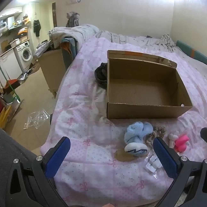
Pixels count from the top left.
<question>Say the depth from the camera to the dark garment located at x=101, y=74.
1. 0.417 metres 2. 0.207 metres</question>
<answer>1.</answer>
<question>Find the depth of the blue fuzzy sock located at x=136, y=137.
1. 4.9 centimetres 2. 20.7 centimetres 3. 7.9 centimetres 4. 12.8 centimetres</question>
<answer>2.</answer>
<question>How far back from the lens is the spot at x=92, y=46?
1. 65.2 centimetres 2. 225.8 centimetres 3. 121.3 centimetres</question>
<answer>1.</answer>
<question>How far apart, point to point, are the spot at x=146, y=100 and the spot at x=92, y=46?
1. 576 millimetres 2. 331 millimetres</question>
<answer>1.</answer>
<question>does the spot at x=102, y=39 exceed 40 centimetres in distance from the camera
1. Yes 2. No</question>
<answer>1.</answer>
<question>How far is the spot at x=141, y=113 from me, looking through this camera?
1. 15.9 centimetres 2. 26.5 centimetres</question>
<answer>2.</answer>
